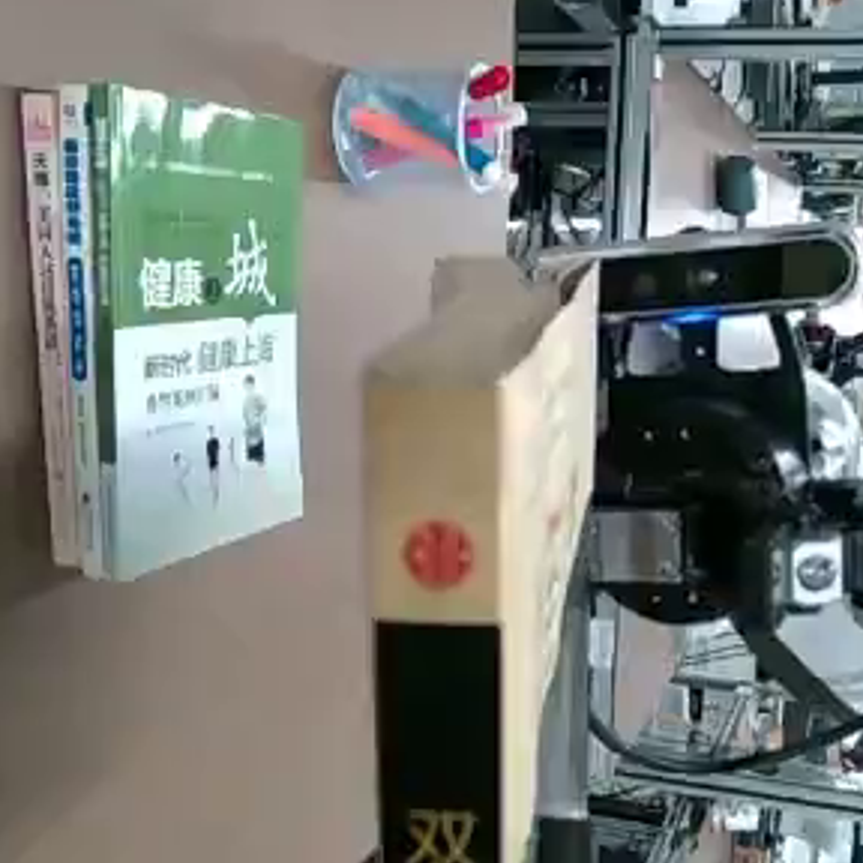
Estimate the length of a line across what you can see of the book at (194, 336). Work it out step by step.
Physical size: about 23.6 cm
Endpoints: (194, 100), (194, 552)
Size in pixels = 552 - 100 = 452 px
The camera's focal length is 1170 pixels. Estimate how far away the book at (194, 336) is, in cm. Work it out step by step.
Depth = focal length * physical size / size in pixels = 1170 * 23.6 / 452 = 61.1 cm
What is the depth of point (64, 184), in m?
0.537
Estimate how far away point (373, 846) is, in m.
1.013
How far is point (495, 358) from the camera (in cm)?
9.9
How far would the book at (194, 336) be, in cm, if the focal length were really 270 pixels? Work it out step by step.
Depth = focal length * physical size / size in pixels = 270 * 23.6 / 452 = 14.1 cm
